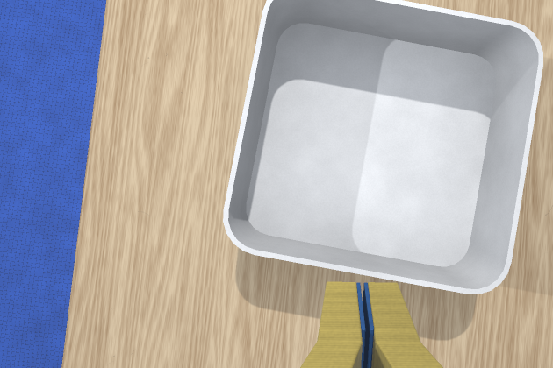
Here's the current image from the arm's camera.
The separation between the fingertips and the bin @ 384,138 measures 168mm.
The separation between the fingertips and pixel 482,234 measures 163mm.
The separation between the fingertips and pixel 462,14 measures 176mm.
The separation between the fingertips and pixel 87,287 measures 229mm.
